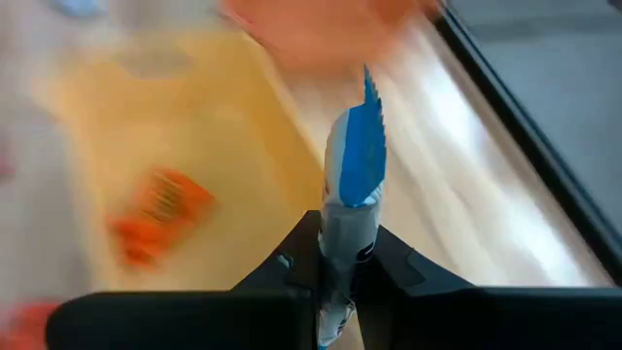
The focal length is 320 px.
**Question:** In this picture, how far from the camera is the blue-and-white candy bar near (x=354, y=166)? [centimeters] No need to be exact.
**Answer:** 7 centimeters.

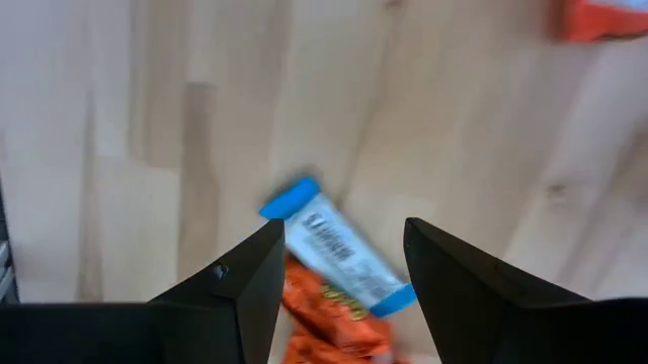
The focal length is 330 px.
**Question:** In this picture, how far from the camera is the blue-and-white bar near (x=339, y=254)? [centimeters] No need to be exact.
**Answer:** 17 centimeters.

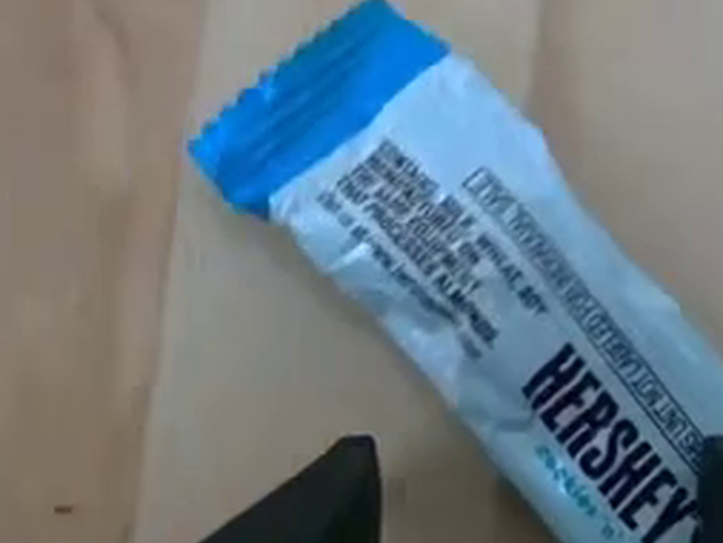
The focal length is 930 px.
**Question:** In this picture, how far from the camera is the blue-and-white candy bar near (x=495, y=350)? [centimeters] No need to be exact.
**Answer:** 10 centimeters.

